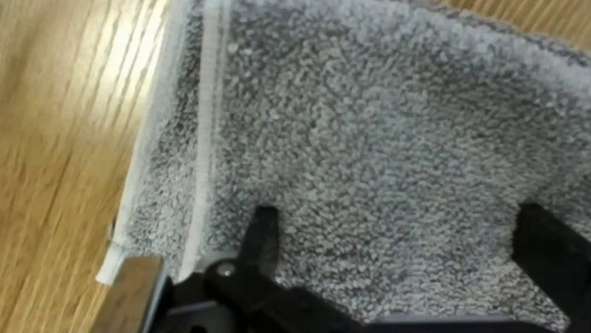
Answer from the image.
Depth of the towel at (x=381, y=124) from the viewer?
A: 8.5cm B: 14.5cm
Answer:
B
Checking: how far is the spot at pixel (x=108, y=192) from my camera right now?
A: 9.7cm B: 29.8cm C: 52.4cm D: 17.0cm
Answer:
D
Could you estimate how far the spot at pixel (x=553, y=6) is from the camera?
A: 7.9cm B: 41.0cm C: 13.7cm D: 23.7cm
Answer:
C
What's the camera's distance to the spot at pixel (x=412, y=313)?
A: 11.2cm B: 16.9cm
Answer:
B
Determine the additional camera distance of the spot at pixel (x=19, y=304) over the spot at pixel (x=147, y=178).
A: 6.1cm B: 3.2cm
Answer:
B
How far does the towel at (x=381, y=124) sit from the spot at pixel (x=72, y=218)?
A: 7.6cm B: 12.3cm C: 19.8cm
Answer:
B
